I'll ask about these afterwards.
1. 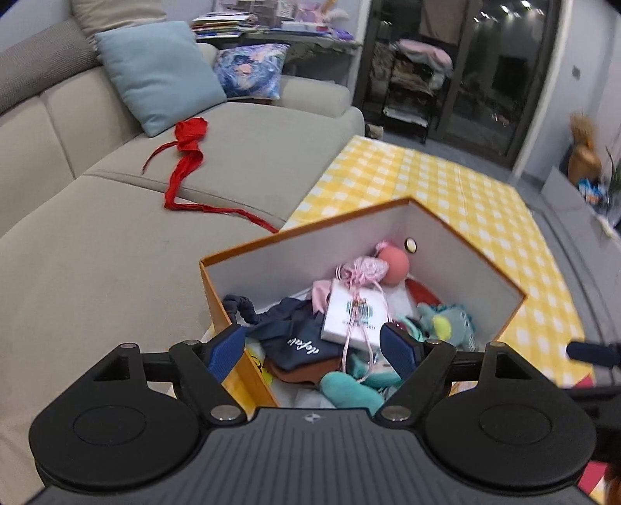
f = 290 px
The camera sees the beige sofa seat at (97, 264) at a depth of 35.0cm.
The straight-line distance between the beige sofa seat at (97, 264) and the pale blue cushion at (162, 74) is 65.1cm.
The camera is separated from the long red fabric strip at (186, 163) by 53.5cm.
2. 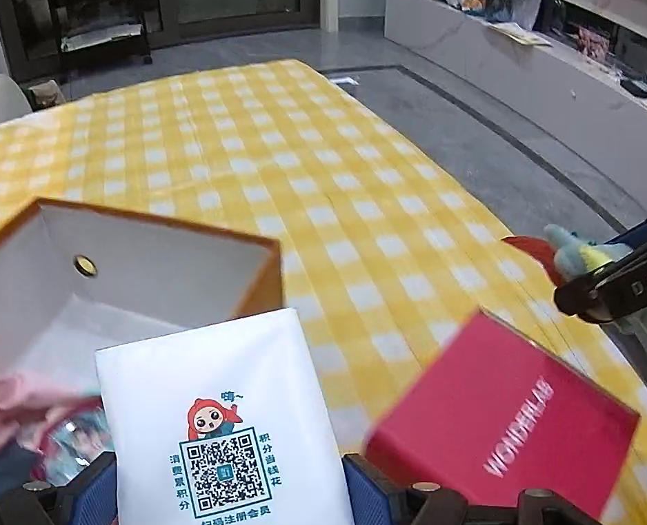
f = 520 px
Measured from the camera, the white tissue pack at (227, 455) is 12.2cm away.
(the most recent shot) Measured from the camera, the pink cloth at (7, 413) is 29.1cm away.
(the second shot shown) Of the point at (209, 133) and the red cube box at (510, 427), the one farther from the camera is the point at (209, 133).
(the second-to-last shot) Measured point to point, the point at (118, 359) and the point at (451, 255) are 36.4cm apart.
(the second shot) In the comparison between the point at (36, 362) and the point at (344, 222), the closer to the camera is the point at (36, 362).
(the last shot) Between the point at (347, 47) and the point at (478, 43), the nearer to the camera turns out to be the point at (478, 43).
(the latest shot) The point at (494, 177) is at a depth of 143.9cm.
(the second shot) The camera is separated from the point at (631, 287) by 20.1cm.
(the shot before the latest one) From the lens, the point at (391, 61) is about 192.4cm away.
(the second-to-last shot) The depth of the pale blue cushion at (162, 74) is 65.5cm.
